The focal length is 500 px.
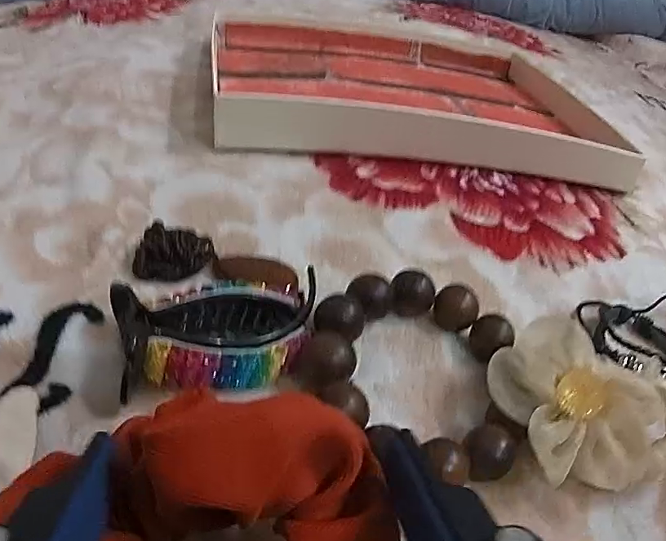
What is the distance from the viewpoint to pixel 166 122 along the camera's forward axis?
0.306m

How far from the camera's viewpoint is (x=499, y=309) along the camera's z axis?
22.2 centimetres

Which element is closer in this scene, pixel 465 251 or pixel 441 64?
pixel 465 251

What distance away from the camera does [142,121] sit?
0.990ft

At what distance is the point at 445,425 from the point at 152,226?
0.474 feet

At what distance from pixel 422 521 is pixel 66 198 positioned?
8.91 inches

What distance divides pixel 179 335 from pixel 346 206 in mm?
132

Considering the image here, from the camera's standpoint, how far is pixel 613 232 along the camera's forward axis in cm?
31.0

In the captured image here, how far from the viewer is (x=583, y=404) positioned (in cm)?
15.2

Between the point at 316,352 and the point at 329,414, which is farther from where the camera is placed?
the point at 316,352

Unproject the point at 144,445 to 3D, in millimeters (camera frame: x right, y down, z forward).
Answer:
(-37, 35, 92)

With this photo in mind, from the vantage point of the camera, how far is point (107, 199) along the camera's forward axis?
23.5 centimetres

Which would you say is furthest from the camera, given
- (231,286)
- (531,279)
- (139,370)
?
(531,279)

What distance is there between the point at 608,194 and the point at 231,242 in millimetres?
304

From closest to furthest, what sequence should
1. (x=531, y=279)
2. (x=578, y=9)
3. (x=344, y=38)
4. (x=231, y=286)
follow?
(x=231, y=286) → (x=531, y=279) → (x=344, y=38) → (x=578, y=9)

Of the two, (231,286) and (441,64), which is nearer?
(231,286)

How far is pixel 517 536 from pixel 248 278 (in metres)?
0.154

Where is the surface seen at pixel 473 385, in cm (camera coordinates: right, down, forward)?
(5.5, 4.3, 18.7)

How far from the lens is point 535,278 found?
9.68 inches

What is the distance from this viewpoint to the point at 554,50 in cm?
72.6

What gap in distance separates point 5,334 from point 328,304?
12.4 centimetres

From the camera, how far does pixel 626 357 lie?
19.6cm

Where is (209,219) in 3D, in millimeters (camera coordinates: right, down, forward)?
(-59, -25, 237)
